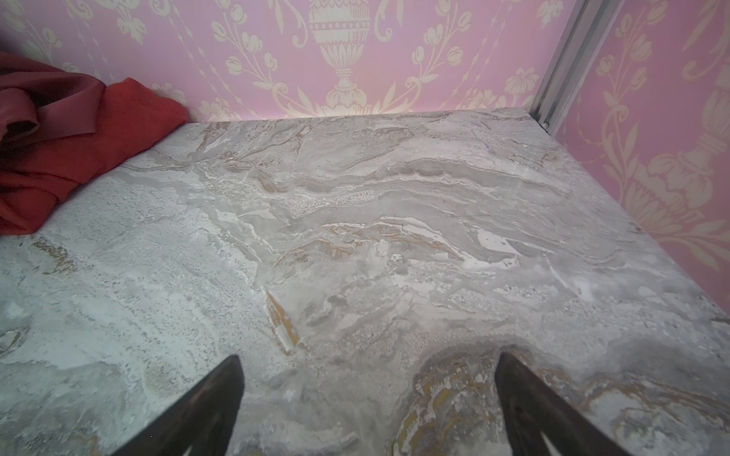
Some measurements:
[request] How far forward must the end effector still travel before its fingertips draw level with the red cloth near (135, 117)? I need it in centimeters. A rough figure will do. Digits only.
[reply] 29
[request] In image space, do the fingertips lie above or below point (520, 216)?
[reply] below
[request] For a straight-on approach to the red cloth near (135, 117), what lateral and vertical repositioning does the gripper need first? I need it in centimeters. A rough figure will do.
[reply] 29 to the left, 5 up
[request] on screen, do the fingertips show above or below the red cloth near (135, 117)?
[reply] below
